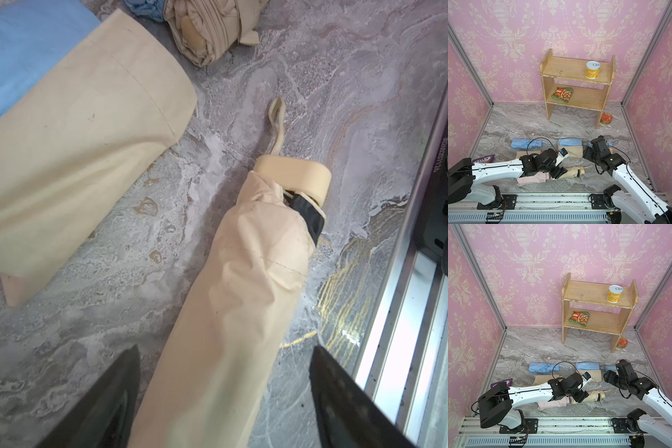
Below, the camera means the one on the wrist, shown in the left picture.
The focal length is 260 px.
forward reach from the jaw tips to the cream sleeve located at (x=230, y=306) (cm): 4
